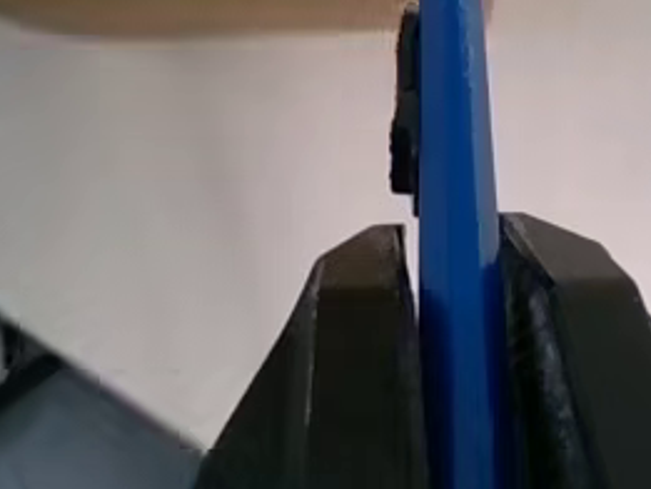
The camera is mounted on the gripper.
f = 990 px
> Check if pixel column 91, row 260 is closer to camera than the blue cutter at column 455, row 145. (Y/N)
N.
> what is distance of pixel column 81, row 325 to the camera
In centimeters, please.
23.1cm.
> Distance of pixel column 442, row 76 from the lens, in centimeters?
9.0cm.
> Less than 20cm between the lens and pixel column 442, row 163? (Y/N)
Y.
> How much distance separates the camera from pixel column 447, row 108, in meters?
0.088m.
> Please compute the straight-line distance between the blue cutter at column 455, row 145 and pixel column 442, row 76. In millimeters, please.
8mm.
